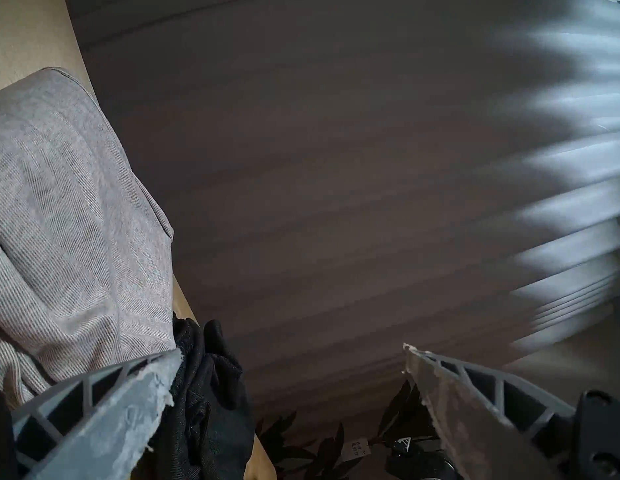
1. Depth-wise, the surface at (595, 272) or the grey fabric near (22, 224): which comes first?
the grey fabric near (22, 224)
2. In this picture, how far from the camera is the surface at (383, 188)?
roughly 109.0 cm
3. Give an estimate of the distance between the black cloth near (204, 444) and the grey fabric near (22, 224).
roughly 29.5 cm
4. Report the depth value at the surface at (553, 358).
roughly 169.6 cm
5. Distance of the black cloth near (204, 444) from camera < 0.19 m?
no
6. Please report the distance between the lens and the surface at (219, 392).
roughly 38.9 cm
